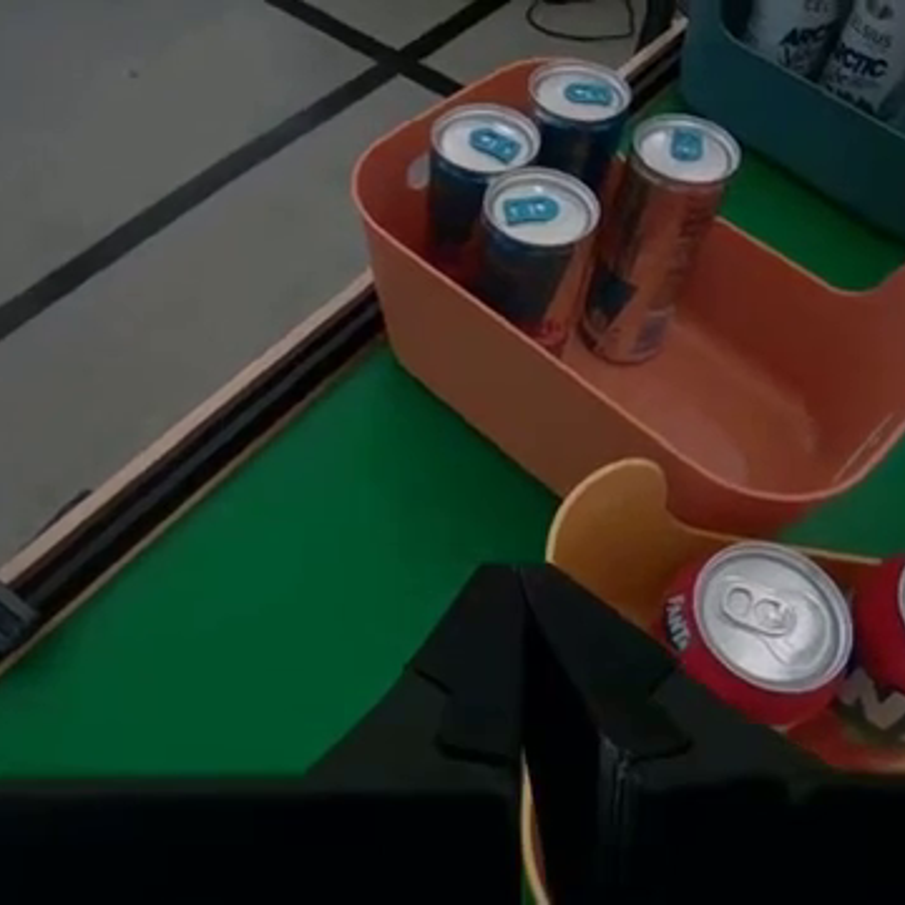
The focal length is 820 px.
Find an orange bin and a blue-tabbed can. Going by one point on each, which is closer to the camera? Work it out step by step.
Orange bin: pixel (795, 375), depth: about 47.0 cm
Blue-tabbed can: pixel (579, 89), depth: about 41.9 cm
Compare the depths: 41.9 < 47.0
Closer to the camera: blue-tabbed can
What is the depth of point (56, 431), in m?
1.452
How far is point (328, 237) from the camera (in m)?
1.755
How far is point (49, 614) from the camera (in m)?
0.391
